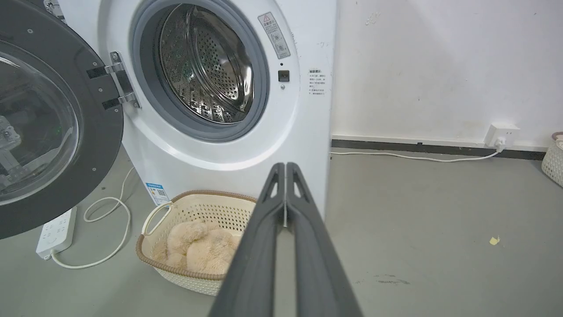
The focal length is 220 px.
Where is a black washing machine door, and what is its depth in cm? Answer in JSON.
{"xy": [48, 127], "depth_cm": 42.1}
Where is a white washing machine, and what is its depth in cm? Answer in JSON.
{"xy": [303, 132], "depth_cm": 47.0}
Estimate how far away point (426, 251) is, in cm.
60.7
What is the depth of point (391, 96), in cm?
89.4
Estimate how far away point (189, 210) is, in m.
0.671
